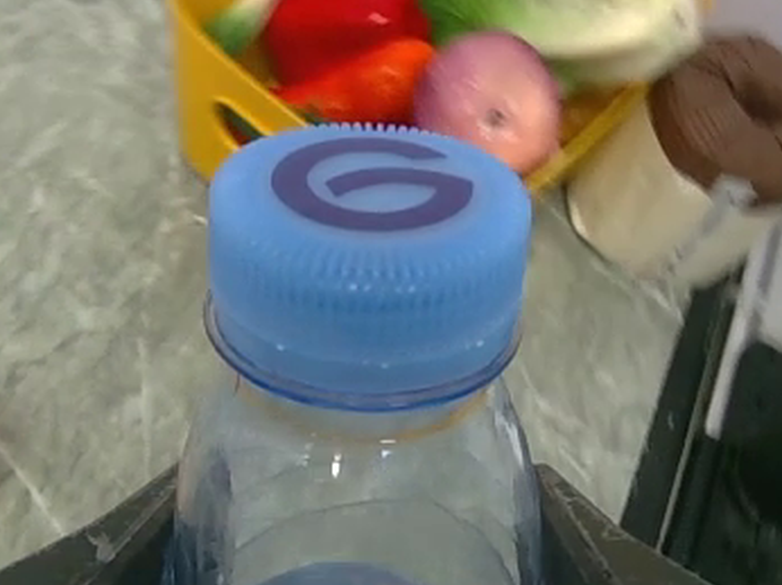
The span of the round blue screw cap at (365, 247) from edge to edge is 3.0cm.
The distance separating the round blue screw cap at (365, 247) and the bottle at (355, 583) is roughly 4.3cm.
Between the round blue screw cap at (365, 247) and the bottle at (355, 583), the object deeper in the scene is the bottle.
